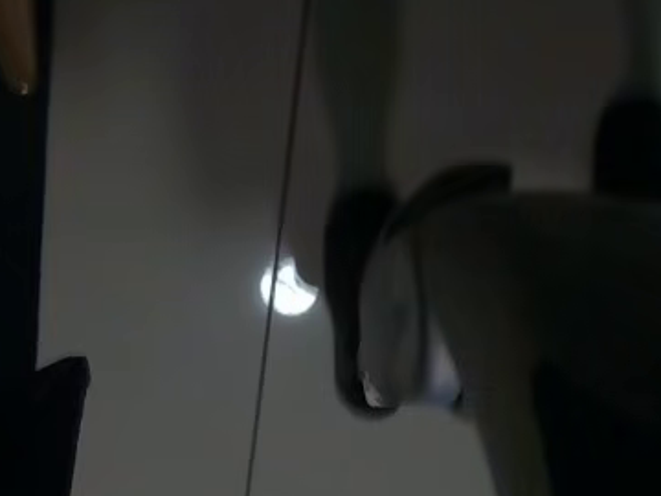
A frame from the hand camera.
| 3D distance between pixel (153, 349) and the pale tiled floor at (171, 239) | 0.093 metres |
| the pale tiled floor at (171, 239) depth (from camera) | 0.573 metres |
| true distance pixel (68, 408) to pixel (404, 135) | 0.504 metres |
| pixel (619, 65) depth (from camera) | 0.583 metres |
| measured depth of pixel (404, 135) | 0.578 metres |
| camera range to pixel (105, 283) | 0.573 metres |
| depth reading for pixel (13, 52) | 0.426 metres |
